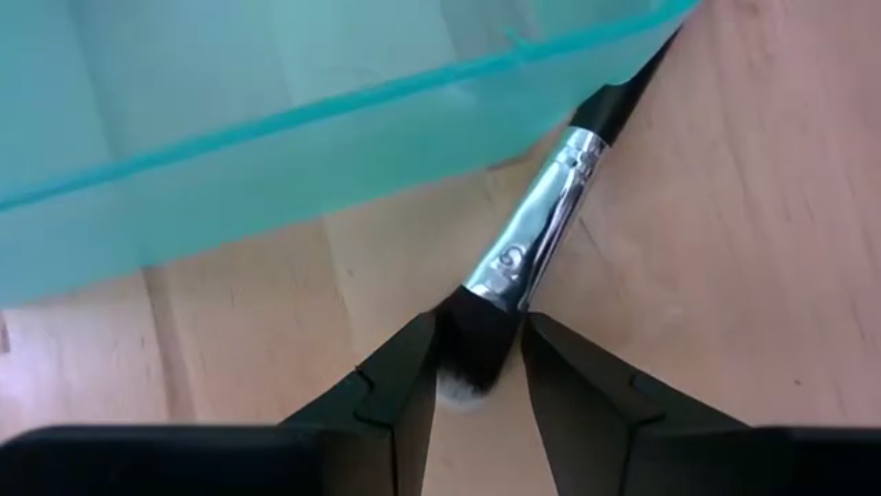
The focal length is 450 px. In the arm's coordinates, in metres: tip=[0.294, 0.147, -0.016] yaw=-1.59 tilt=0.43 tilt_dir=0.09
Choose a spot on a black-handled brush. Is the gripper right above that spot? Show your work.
Black-handled brush: pixel (478, 316)
Spot straight below the gripper: (485, 330)
Offset right in the image ~ -0.002 m
Offset up in the image ~ 0.004 m
Image right, in the arm's axes = (cos(yaw), sin(yaw)) = (cos(-1.59), sin(-1.59)) = (-0.019, -1.000)
Image up, in the arm's axes = (-sin(yaw), cos(yaw)) = (1.000, -0.019)
Move = offset right * image right + offset up * image up = -0.002 * (-0.019, -1.000) + 0.004 * (1.000, -0.019) = (0.004, 0.002) m
Target = tip + move = (0.294, 0.147) + (0.004, 0.002) = (0.298, 0.149) m
Length of the move = sqrt(0.004**2 + 0.002**2) = 0.004 m
Lined up (within 0.02 m)? 0.004 < 0.02, so yes
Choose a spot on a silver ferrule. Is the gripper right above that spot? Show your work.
Silver ferrule: pixel (505, 276)
Spot straight below the gripper: (485, 330)
Offset right in the image ~ 0.004 m
Offset up in the image ~ 0.013 m
Image right, in the arm's axes = (cos(yaw), sin(yaw)) = (cos(-1.59), sin(-1.59)) = (-0.019, -1.000)
Image up, in the arm's axes = (-sin(yaw), cos(yaw)) = (1.000, -0.019)
Move = offset right * image right + offset up * image up = 0.004 * (-0.019, -1.000) + 0.013 * (1.000, -0.019) = (0.013, -0.004) m
Target = tip + move = (0.294, 0.147) + (0.013, -0.004) = (0.307, 0.143) m
Length of the move = sqrt(0.013**2 + (-0.004)**2) = 0.014 m
Lined up (within 0.02 m)? 0.014 < 0.02, so yes
